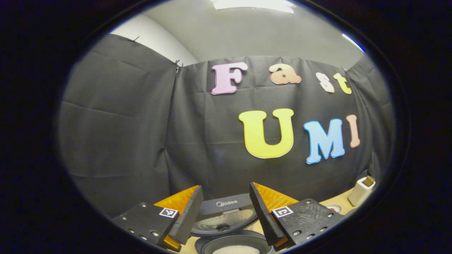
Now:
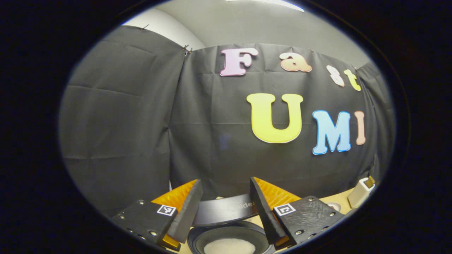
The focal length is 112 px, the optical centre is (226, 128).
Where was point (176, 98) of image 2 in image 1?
[169, 118]
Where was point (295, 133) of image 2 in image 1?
[287, 147]
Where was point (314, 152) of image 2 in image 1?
[308, 162]
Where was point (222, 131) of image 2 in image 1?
[217, 150]
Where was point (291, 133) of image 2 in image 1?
[284, 147]
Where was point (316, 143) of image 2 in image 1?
[310, 153]
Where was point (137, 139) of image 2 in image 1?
[135, 160]
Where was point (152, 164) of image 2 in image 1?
[152, 183]
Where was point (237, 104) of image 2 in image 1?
[230, 123]
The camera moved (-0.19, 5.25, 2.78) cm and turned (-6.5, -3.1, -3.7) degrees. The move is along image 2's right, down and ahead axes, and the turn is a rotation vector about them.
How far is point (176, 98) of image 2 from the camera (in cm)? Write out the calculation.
In image 1: (169, 118)
Lens distortion: too large to triangulate
Depth by eye ≈ 80.6 cm
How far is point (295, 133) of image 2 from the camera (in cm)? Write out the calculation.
In image 1: (287, 147)
Lens distortion: too large to triangulate
Depth by eye ≈ 56.7 cm
